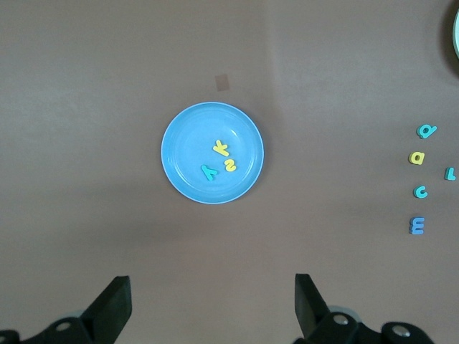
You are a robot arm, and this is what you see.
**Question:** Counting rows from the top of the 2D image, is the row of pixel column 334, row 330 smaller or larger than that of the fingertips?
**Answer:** larger

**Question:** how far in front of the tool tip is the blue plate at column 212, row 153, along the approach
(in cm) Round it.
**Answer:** 40

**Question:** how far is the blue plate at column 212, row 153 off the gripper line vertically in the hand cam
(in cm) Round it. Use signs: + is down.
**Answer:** -7

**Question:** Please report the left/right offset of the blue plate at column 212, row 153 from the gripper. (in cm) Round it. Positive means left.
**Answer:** 3

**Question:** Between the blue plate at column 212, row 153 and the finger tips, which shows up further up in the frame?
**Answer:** the blue plate at column 212, row 153

